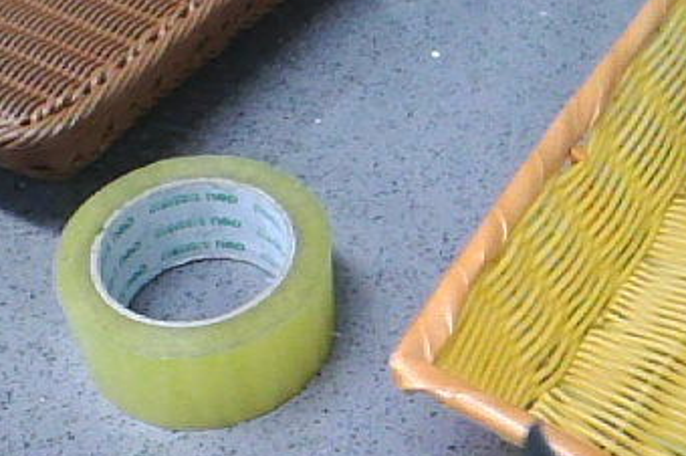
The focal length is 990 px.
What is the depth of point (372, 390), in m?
0.403
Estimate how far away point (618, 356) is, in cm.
39.1
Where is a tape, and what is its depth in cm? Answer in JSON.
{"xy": [214, 372], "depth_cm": 36.7}
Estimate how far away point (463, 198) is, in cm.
47.4
